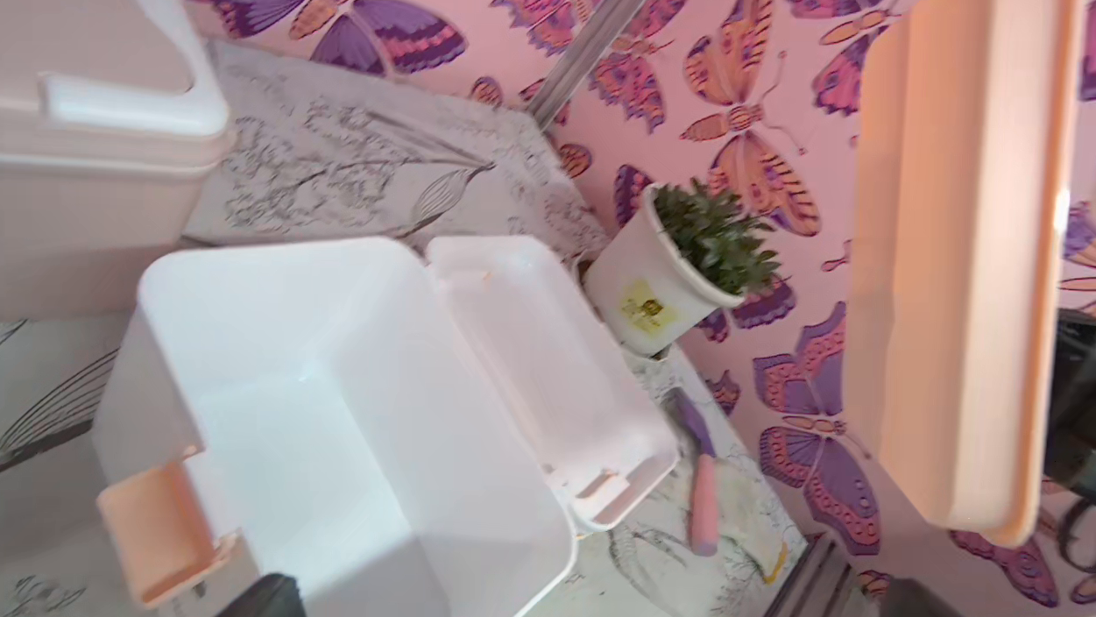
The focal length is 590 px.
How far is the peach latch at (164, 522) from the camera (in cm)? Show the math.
True span ≈ 4.6 cm
Edge pixels: (141, 472), (194, 584)
Span in the image = √((194 - 141)² + (584 - 472)²) = 124 px
Distance = focal length · true span / span in the image = 590 · 4.6 / 124 = 21.9 cm
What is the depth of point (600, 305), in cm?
70.8
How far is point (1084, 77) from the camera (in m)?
0.603
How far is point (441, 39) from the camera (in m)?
0.765
